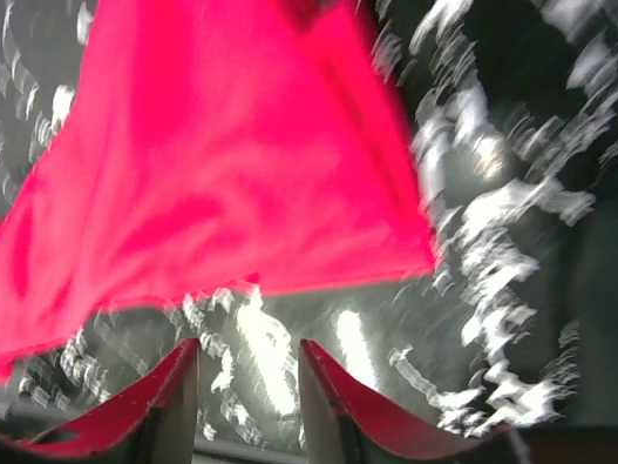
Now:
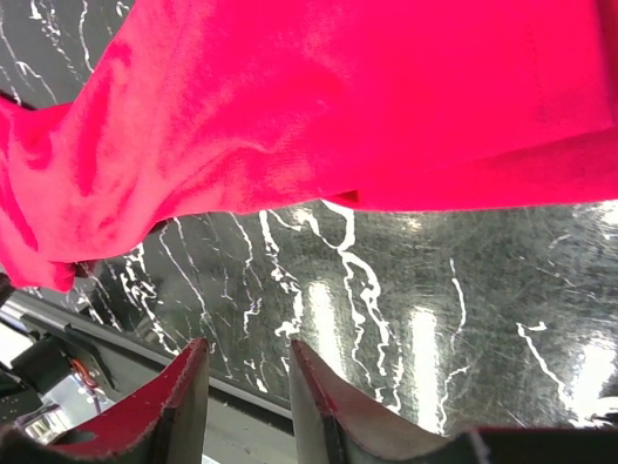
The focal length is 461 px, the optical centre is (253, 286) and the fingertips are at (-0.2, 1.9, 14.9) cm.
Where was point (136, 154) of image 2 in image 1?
[67, 263]
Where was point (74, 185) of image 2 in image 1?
[9, 291]
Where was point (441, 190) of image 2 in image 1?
[318, 269]
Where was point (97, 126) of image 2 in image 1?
[25, 247]
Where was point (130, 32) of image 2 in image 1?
[45, 175]
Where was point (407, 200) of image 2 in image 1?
[295, 277]
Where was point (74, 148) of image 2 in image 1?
[6, 264]
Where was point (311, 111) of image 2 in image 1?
[215, 222]
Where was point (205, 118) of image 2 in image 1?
[127, 233]
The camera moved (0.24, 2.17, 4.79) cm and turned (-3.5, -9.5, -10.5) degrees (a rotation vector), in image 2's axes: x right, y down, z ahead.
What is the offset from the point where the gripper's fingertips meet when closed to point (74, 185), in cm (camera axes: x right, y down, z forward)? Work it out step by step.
Match in image 1: (9, 291)
Lens distortion: small
With the camera's turn undone = (9, 291) rotated by (3.5, 9.5, 10.5) degrees = (104, 229)
Parallax in y = 229 − 185 = 44 px
Pixels from centre = 229 − 286 = -57 px
Depth = (focal length × move down − pixels from centre × move ahead) / parallax = (461 × 2.17 − (-57) × 4.79) / 44 = (1000.37 − (-273.03)) / 44 = 1273.4 / 44 = 28.9 cm
Right of the camera = (x − centre x) × depth / focal length = (74 − 253) × 28.9 / 461 = -11.2 cm
Down from the camera = (y − centre y) × depth / focal length = (185 − 286) × 28.9 / 461 = -6.3 cm
From the fingertips = (right, down, depth) − fingertips = (-11.2, -6.3, 28.9) − (-0.2, 1.9, 14.9) = (-11.0, -8.2, 14.0) cm
If I closed now, would that point be between the fingertips? no
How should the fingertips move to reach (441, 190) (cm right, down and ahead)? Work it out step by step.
Match in image 1: (318, 269)
Lens distortion: small
With the camera's turn undone = (318, 269) rotated by (3.5, 9.5, 10.5) degrees = (403, 259)
Parallax in y = 259 − 190 = 69 px
Pixels from centre = 259 − 286 = -27 px
Depth = (focal length × move down − pixels from centre × move ahead) / parallax = (461 × 2.17 − (-27) × 4.79) / 69 = (1000.37 − (-129.33)) / 69 = 1129.7 / 69 = 16.4 cm
Right of the camera = (x − centre x) × depth / focal length = (441 − 253) × 16.4 / 461 = 6.7 cm
Down from the camera = (y − centre y) × depth / focal length = (190 − 286) × 16.4 / 461 = -3.4 cm
From the fingertips = (right, down, depth) − fingertips = (6.7, -3.4, 16.4) − (-0.2, 1.9, 14.9) = (6.9, -5.3, 1.5) cm
If I closed now, would that point be between the fingertips? no
